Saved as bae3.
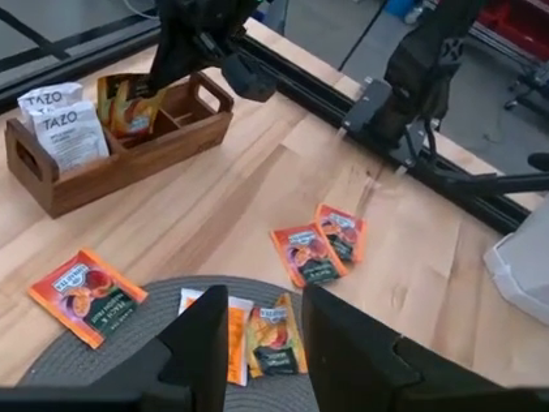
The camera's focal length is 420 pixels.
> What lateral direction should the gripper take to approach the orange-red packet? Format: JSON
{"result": "left"}
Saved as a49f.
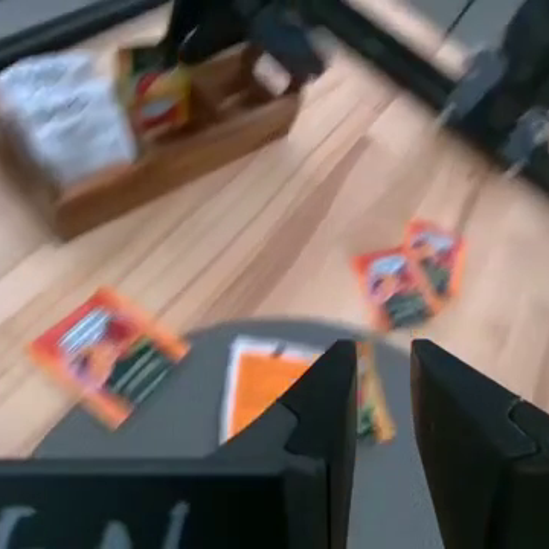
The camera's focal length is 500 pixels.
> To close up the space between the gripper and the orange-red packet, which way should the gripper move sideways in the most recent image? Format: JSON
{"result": "left"}
